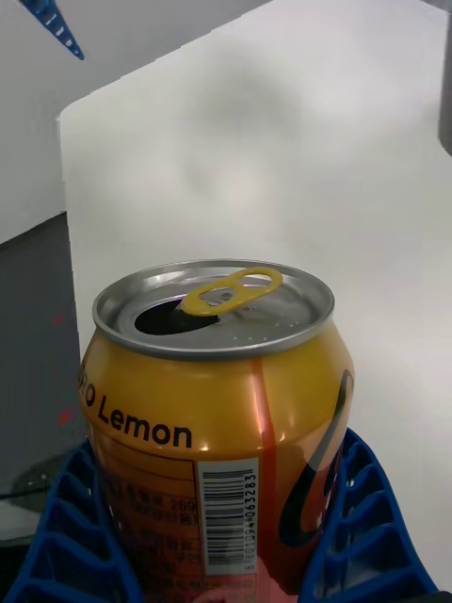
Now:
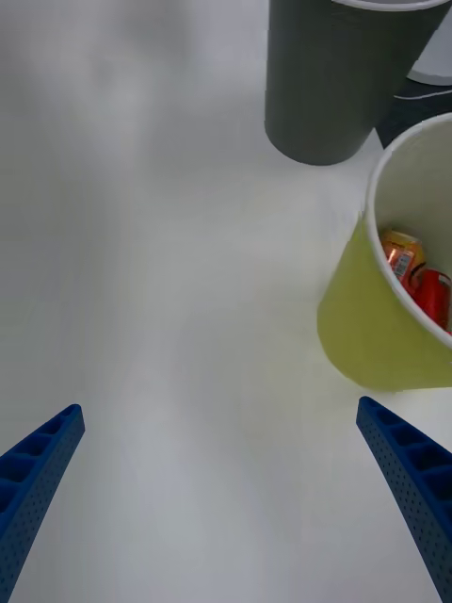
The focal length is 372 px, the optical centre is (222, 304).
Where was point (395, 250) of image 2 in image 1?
out of view
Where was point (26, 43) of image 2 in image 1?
[112, 178]
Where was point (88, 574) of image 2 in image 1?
out of view
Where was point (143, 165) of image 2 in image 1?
[303, 263]
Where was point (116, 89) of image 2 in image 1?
[226, 186]
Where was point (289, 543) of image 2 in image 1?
out of view
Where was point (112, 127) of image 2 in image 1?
[239, 229]
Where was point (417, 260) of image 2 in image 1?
out of view
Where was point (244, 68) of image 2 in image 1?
[376, 108]
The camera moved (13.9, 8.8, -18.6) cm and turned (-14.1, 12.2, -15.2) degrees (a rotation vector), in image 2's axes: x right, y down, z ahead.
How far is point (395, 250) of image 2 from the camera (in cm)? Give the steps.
Match in image 1: out of view, so can't triangulate
Depth ~ 37.5 cm
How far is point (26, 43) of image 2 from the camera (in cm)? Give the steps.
Match in image 1: (112, 178)
Lens distortion: too large to triangulate
Depth ~ 62.0 cm
